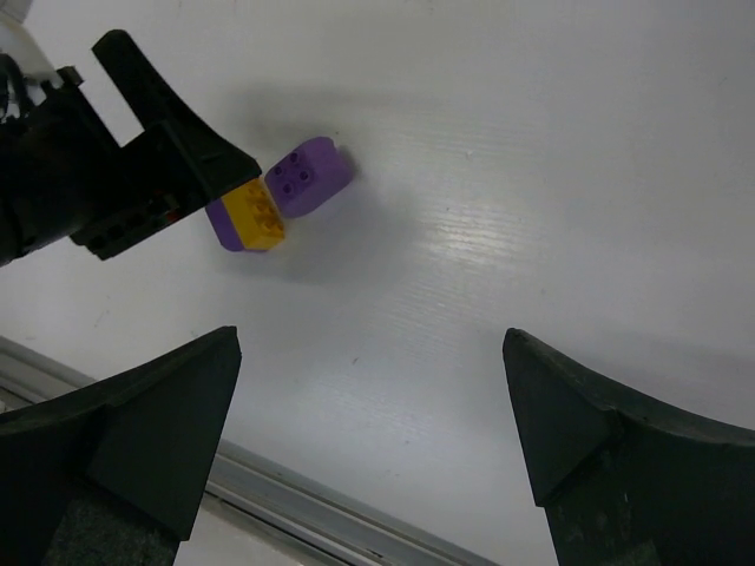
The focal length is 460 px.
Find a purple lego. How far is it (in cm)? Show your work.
Pixel: (313, 171)
Edge pixels: (275, 201), (339, 153)
Size in the image = √((339 − 275)² + (201 − 153)²) = 80 px
Physical size ≈ 6.0 cm
Depth = focal length × physical size ÷ size in the image = 460 × 6.0 ÷ 80 = 34.5 cm
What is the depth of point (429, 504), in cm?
34.1
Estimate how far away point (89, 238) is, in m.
0.279
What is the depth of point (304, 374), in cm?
37.9
